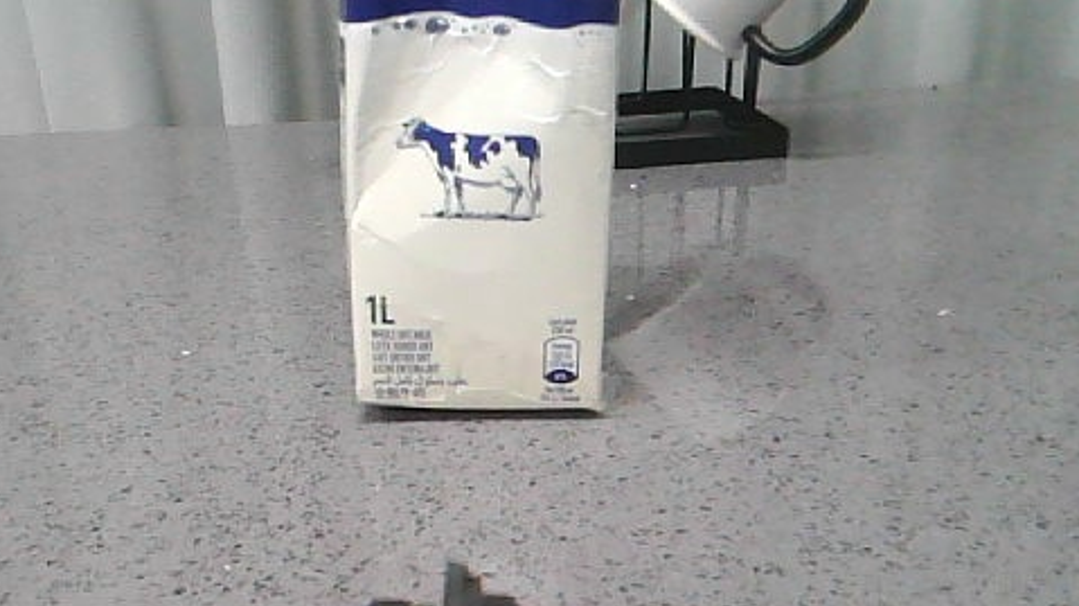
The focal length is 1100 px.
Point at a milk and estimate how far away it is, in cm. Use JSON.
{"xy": [480, 28], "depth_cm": 28.5}
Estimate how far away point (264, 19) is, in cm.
72.2
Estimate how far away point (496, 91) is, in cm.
29.0
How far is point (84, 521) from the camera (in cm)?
29.3
